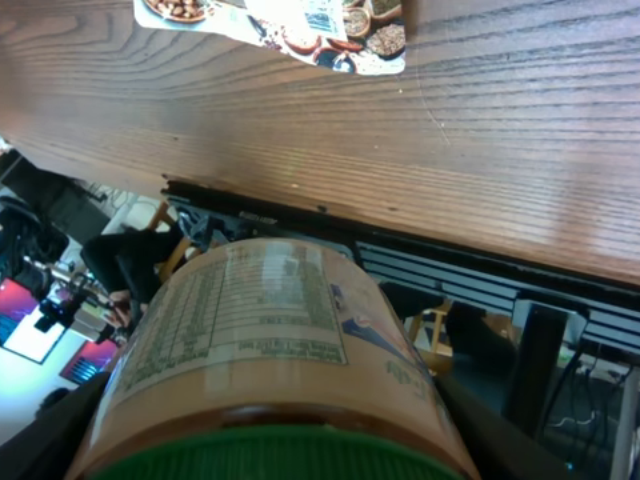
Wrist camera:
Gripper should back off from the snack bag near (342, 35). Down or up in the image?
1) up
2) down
2) down
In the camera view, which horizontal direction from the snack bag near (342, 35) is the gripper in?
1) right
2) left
2) left
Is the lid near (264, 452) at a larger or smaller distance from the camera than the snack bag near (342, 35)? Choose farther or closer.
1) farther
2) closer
2) closer
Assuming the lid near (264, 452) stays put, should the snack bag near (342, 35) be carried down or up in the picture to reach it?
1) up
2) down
2) down
